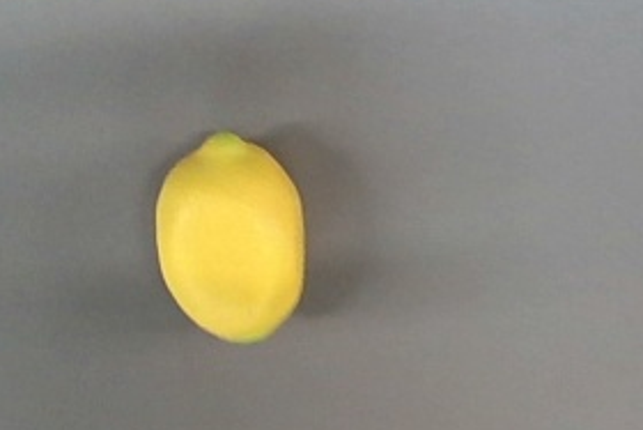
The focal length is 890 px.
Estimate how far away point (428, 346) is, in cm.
43.3
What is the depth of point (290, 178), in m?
0.40
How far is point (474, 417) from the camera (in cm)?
44.6
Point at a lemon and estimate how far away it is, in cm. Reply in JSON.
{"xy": [233, 235], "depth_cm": 36.5}
